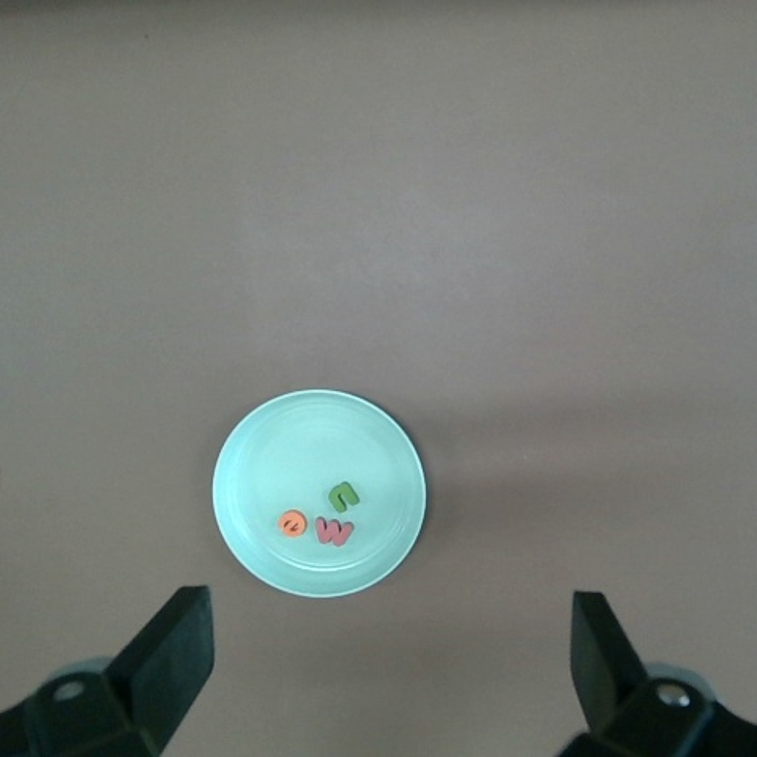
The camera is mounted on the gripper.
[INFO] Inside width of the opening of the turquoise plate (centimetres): 19 cm
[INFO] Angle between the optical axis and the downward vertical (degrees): 8 deg
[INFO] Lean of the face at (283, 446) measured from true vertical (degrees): 88 deg
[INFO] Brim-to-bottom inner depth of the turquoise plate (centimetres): 2 cm
